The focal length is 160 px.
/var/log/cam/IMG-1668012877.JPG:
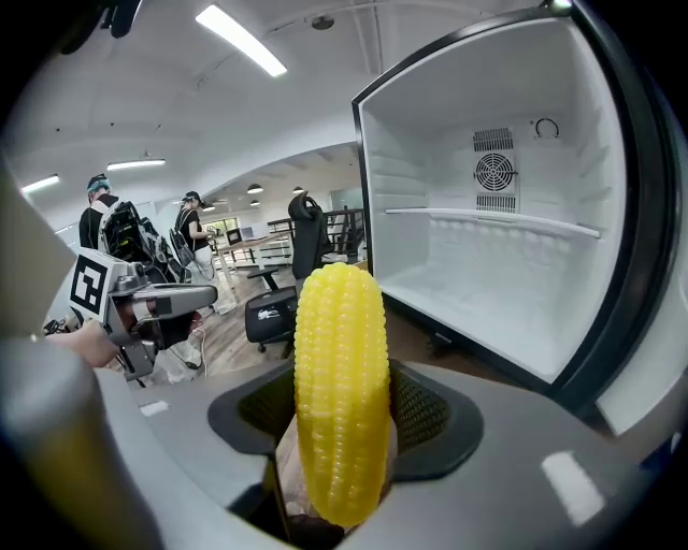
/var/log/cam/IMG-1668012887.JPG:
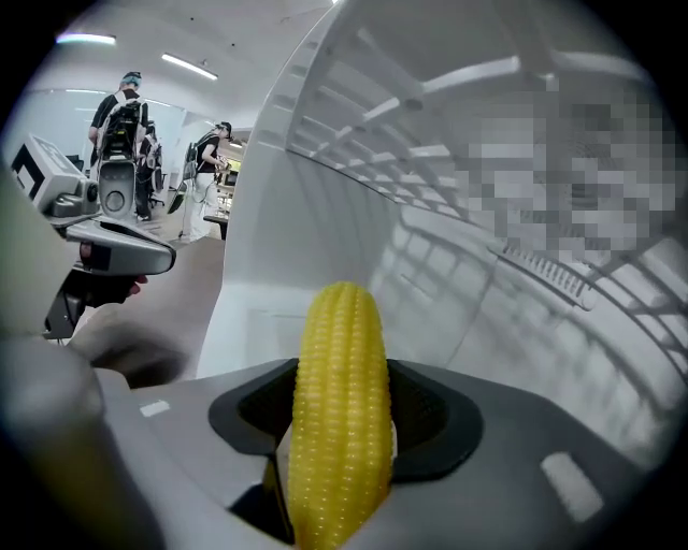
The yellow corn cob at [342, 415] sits 70 mm from the camera.
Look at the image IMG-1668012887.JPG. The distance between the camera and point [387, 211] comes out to 207 mm.
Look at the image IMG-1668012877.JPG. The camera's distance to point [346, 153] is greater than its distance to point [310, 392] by 4080 mm.
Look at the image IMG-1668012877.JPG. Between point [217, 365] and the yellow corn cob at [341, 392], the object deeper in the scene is point [217, 365].
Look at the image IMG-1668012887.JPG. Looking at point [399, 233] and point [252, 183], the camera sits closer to point [252, 183].
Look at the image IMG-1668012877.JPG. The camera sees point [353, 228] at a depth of 2962 mm.
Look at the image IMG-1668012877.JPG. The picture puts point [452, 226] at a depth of 374 mm.
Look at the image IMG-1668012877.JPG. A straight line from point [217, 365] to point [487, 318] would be 1791 mm long.
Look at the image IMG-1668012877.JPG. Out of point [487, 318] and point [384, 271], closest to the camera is point [487, 318].
